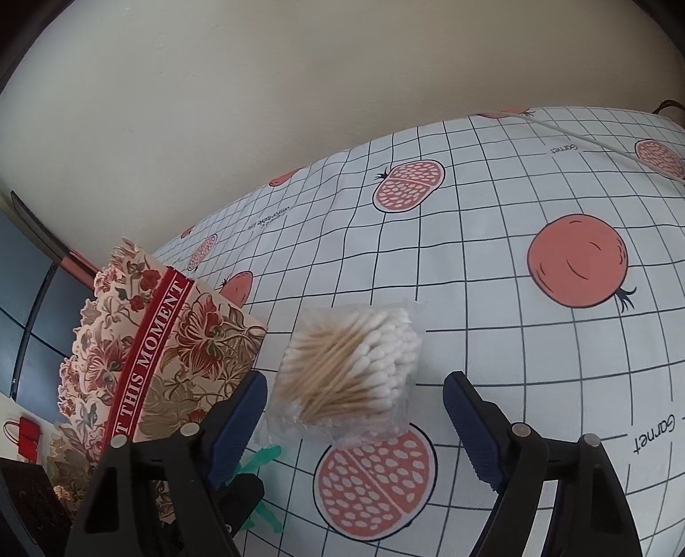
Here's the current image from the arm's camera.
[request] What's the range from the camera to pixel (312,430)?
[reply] 11.2 cm
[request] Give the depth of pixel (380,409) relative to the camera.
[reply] 10.2 cm
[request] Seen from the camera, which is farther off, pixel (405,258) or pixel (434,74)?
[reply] pixel (434,74)
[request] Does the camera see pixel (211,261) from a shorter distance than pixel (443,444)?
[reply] no
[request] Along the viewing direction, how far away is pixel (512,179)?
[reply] 16.4 cm
